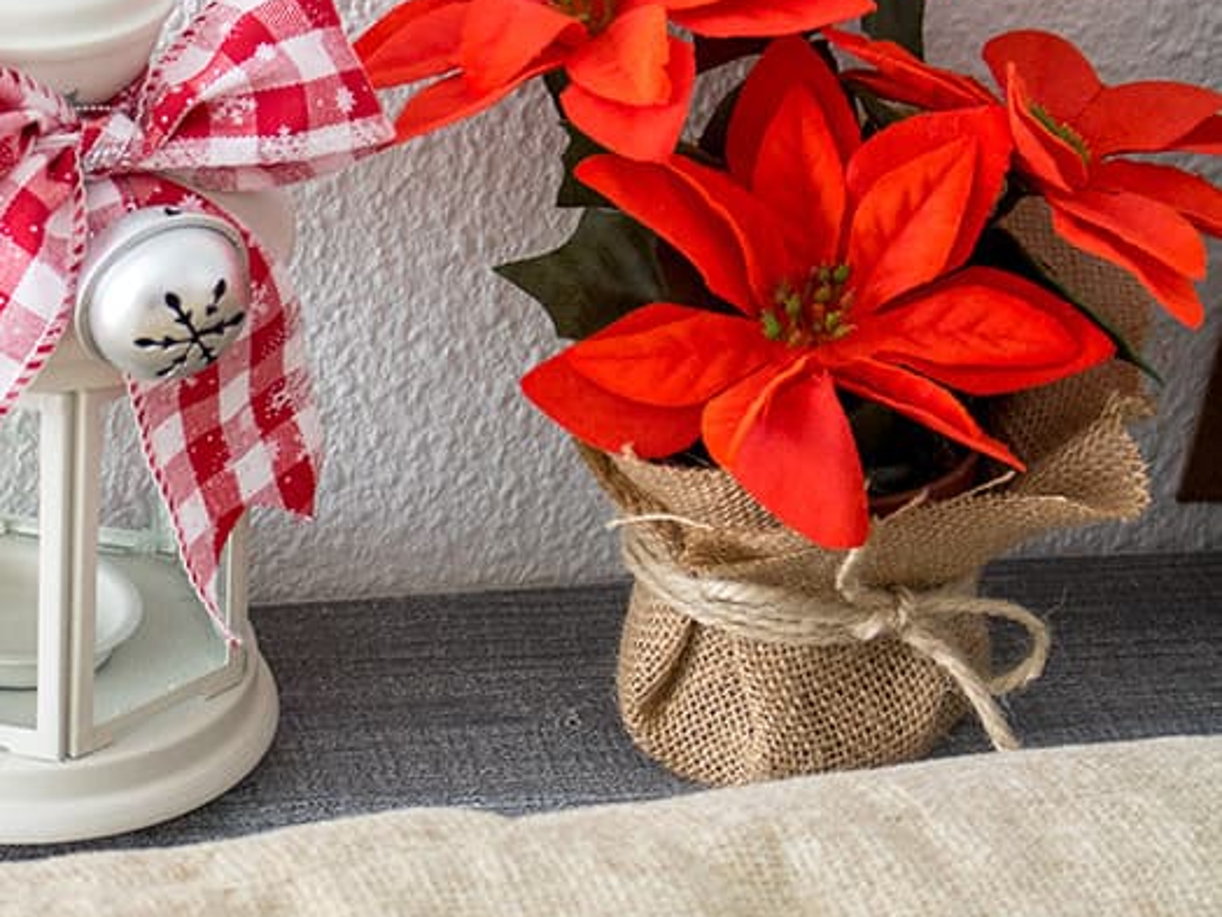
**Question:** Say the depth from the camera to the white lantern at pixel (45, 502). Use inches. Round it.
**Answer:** The camera depth at the white lantern at pixel (45, 502) is 37 inches.

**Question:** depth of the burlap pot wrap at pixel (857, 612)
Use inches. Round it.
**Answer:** The distance between the camera and the burlap pot wrap at pixel (857, 612) comes out to 38 inches.

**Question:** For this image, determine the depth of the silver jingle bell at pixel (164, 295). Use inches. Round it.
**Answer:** The z-distance from the camera to the silver jingle bell at pixel (164, 295) is 36 inches.

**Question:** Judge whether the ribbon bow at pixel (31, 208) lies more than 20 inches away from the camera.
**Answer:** Yes.

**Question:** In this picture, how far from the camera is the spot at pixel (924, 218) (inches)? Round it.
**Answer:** From the viewpoint of this photo, the spot at pixel (924, 218) is 36 inches away.

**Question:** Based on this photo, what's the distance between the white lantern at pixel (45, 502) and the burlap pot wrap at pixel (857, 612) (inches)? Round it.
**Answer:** Measured point to point, the white lantern at pixel (45, 502) and the burlap pot wrap at pixel (857, 612) are 8 inches apart.

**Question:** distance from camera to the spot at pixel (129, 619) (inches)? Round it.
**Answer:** Measured from the camera, the spot at pixel (129, 619) is 40 inches away.

